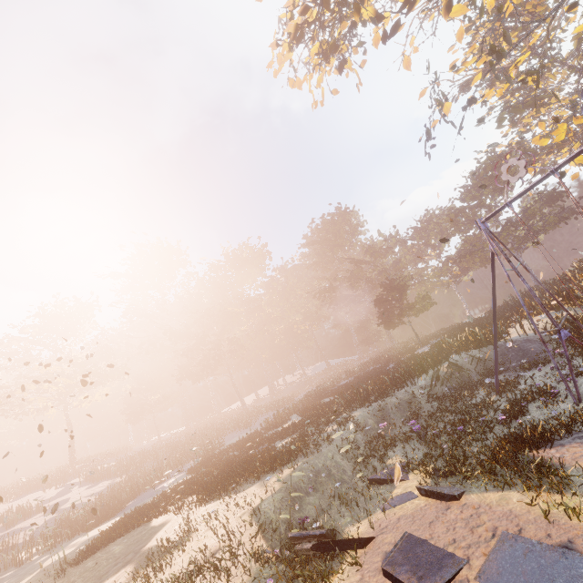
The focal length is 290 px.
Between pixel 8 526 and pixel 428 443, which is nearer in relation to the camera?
pixel 428 443

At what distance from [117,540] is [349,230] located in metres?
50.1

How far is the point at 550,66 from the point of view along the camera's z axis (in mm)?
25484

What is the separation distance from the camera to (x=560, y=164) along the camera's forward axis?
27.0ft

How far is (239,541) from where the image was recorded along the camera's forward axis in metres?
7.59

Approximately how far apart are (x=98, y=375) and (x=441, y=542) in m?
53.7

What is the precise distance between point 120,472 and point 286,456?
109 feet

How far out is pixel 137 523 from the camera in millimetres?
14469

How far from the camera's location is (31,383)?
38.1 m

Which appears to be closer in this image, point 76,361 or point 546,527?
point 546,527

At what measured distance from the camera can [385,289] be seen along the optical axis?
1443 inches

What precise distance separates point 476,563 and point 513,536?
771mm

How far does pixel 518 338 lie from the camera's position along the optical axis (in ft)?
49.5

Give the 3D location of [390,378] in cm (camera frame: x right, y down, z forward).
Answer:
(672, 591, 1981)

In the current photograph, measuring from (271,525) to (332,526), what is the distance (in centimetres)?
173

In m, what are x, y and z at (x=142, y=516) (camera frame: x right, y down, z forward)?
(-7.66, 11.59, 14.98)

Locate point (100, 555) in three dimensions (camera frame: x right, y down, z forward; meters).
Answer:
(-8.34, 11.52, 12.73)

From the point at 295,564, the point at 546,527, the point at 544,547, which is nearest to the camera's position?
the point at 544,547

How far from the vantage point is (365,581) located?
225 inches

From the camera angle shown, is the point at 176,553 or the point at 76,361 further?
the point at 76,361

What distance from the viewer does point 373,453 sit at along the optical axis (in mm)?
12227

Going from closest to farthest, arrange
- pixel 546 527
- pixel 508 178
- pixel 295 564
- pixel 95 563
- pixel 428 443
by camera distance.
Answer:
pixel 546 527 < pixel 295 564 < pixel 508 178 < pixel 428 443 < pixel 95 563

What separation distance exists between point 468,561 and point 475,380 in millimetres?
11992
